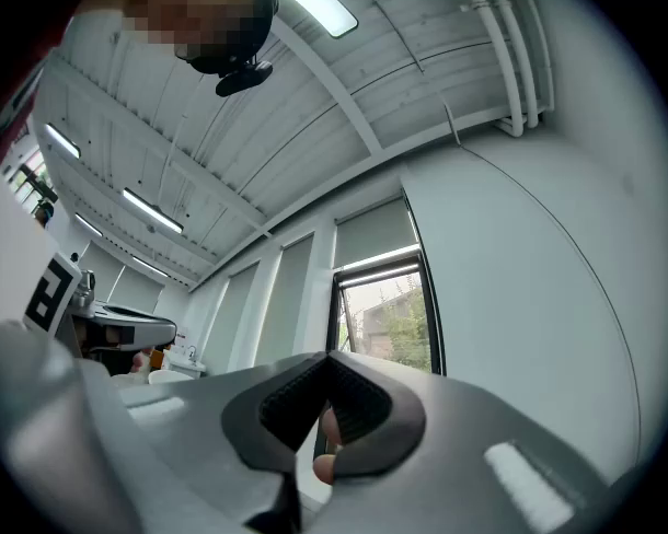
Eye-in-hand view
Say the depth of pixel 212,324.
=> around 2477 millimeters
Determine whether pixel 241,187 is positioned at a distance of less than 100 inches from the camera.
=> yep
